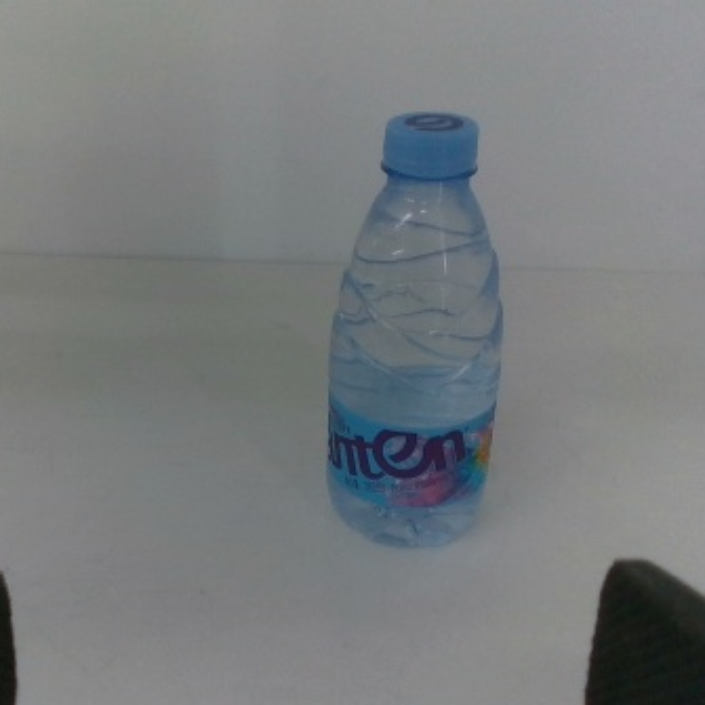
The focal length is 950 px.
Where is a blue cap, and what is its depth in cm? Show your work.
Pixel: (428, 137)
Endpoints: (386, 141), (476, 150)
Size in pixels = sqrt((476 - 386)**2 + (150 - 141)**2) = 90 px
True size ~ 3.0 cm
Depth = focal length * true size / size in pixels = 950 * 3.0 / 90 = 31.7 cm
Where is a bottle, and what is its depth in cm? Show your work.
Pixel: (413, 365)
Endpoints: (404, 546), (428, 115)
Size in pixels = sqrt((428 - 404)**2 + (546 - 115)**2) = 432 px
True size ~ 16.4 cm
Depth = focal length * true size / size in pixels = 950 * 16.4 / 432 = 36.1 cm
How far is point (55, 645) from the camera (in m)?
0.337
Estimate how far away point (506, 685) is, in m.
0.320
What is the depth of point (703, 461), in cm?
43.5
